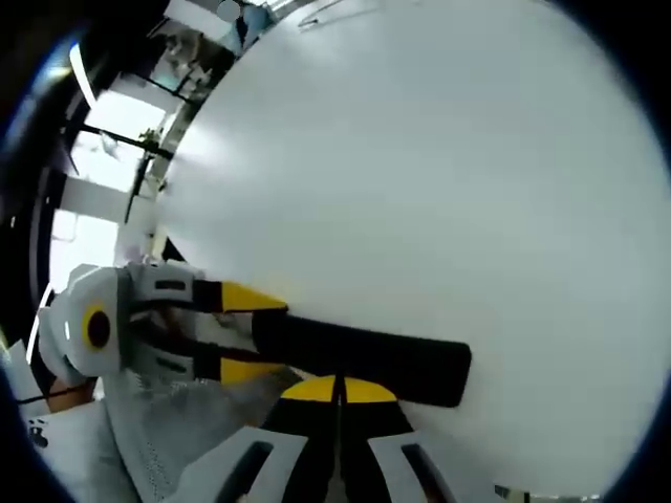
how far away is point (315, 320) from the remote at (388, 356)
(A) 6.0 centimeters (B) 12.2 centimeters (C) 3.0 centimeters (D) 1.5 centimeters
A
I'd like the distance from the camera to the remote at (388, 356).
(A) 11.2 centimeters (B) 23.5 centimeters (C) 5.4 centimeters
A
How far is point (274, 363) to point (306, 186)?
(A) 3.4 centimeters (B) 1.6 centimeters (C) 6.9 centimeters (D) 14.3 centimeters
D
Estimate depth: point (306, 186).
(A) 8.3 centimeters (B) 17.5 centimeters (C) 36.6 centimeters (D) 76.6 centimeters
B
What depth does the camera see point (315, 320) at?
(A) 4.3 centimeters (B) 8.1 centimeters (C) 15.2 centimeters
C
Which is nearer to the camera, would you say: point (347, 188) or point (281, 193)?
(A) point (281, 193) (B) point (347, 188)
B
